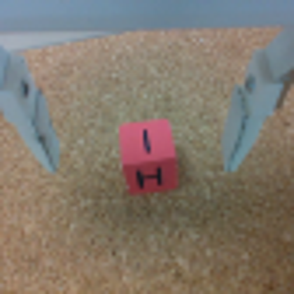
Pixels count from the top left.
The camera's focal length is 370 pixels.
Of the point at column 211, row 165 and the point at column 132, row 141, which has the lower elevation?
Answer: The point at column 211, row 165 is lower.
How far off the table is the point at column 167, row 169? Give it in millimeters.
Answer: It's 24mm up.
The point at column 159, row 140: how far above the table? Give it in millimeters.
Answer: Its height is 34mm.
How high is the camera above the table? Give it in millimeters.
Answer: The camera is at 217mm.
